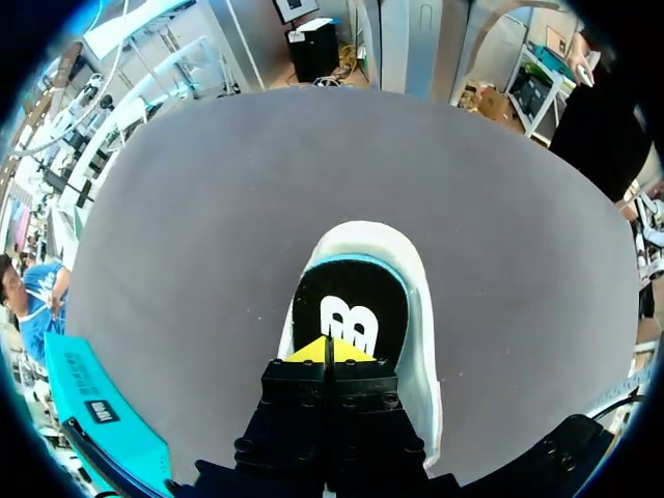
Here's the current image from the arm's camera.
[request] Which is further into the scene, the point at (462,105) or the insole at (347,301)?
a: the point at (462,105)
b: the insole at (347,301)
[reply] a
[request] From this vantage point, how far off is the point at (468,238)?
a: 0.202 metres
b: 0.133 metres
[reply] a
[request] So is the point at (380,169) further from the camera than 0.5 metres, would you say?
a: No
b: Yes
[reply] a
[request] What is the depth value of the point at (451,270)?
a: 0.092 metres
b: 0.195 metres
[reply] b
